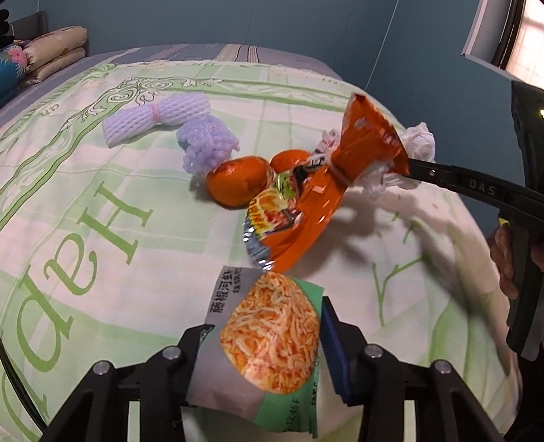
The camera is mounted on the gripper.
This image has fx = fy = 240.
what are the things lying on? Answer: they're lying on a pale fabric cover with a green pattern, which looks like it's on a bed.
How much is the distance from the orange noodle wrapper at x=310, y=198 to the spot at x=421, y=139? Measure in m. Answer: About 0.135 metres apart.
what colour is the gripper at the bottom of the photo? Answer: the gripper is black.
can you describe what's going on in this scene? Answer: a black gripper is at the bottom of the view, by a packet with a picture of food on it. further back there's a pile of crumpled orange, purple and white items, and another black gripper reaches in from the right with a hand near it.
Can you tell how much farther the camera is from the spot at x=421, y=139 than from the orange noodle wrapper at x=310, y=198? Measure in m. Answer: Roughly 0.035 metres.
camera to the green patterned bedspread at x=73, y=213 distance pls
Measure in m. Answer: About 0.170 metres.
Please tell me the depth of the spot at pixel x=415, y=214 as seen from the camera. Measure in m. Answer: Roughly 0.238 metres.
